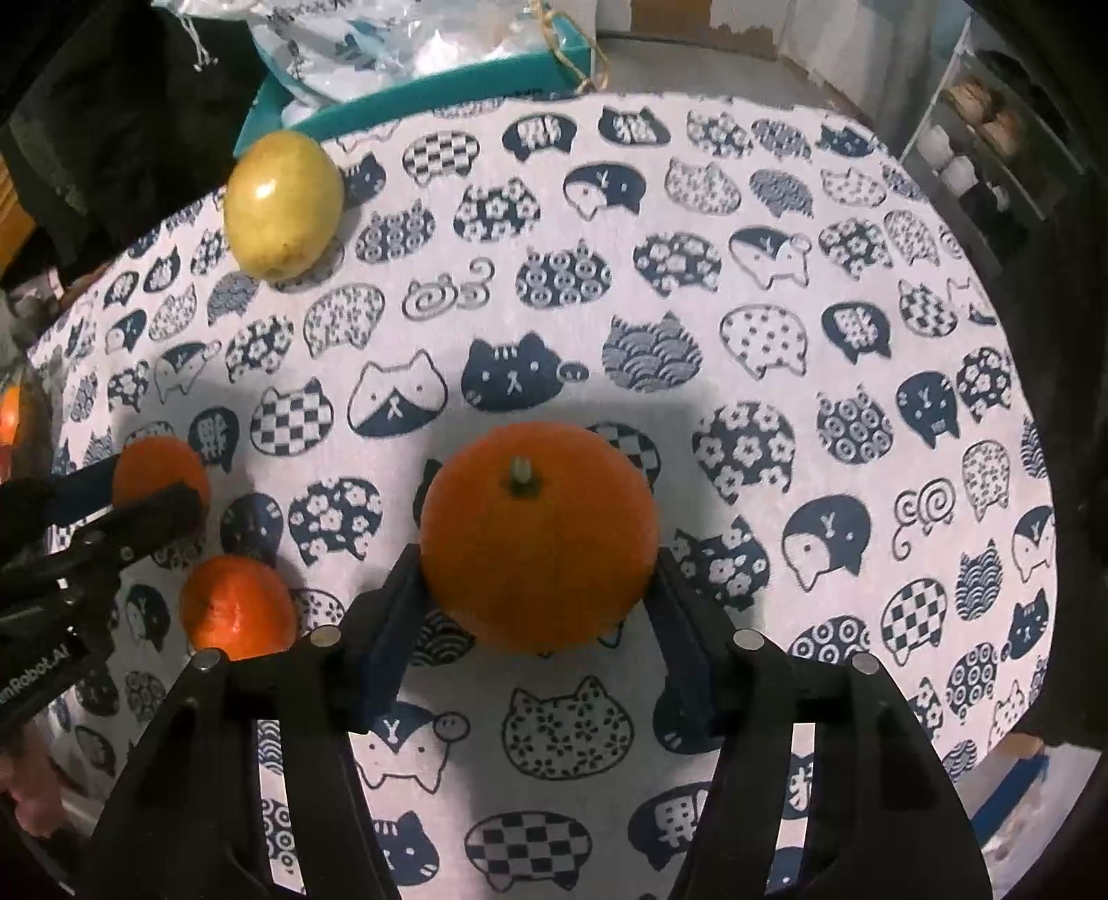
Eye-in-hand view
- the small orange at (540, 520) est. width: 5.9 cm
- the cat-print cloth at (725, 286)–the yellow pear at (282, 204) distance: 19.8 cm
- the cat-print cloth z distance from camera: 16.7 cm
